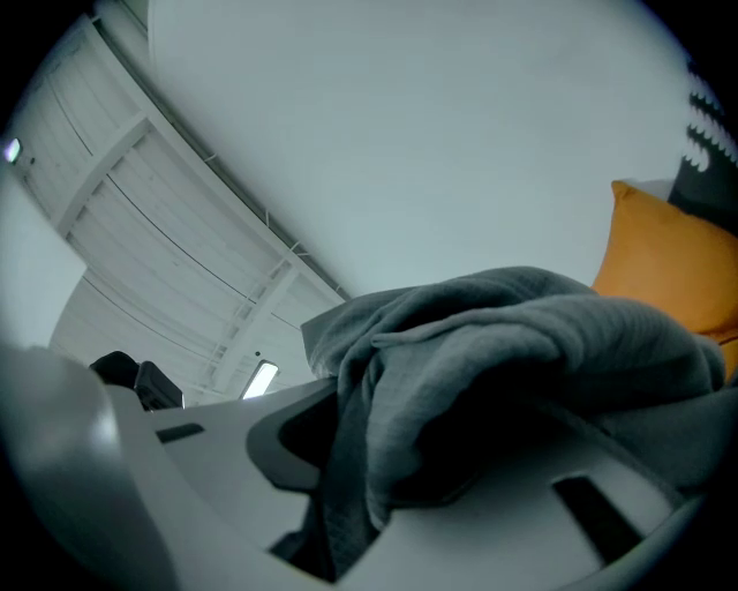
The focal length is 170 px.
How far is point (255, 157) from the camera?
634mm

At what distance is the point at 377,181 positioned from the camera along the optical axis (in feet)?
1.70

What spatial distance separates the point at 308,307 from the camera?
1665 mm

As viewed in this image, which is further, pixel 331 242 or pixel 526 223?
pixel 331 242

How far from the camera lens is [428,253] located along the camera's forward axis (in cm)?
69.7

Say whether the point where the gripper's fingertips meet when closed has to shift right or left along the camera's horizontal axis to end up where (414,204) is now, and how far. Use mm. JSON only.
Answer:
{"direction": "right", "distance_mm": 152}

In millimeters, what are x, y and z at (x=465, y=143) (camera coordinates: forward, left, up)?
(293, -216, 342)

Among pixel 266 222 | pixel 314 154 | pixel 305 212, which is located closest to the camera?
pixel 314 154

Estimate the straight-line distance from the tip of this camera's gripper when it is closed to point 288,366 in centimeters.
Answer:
185.1

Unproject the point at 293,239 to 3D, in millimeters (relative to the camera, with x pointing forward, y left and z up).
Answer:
(1277, 610, 427)

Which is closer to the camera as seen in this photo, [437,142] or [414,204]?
[437,142]

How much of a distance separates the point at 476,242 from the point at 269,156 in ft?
3.08

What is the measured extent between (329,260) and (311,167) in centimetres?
76.1

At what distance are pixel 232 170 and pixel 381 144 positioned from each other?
1061mm

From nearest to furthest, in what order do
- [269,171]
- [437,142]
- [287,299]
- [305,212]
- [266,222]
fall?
[437,142]
[269,171]
[305,212]
[266,222]
[287,299]

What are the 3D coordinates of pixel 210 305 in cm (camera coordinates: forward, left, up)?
(102.8, 120.1, -9.0)

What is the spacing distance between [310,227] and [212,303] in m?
0.95

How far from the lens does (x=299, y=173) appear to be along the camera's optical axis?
63.7 centimetres

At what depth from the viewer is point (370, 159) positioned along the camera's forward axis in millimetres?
455

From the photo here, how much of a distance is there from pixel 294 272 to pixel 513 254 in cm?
137.4

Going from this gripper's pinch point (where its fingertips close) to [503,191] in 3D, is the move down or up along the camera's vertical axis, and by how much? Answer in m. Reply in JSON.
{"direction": "up", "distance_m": 0.309}

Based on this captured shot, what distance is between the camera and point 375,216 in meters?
0.67

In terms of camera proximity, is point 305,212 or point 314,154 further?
point 305,212

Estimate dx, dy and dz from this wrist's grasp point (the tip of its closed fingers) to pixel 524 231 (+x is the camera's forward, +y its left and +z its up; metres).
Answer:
(0.274, -0.441, 0.228)

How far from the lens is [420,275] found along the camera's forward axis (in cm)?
85.8

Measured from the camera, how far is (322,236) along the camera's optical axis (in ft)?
3.34

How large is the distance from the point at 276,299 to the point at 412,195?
119.5 cm
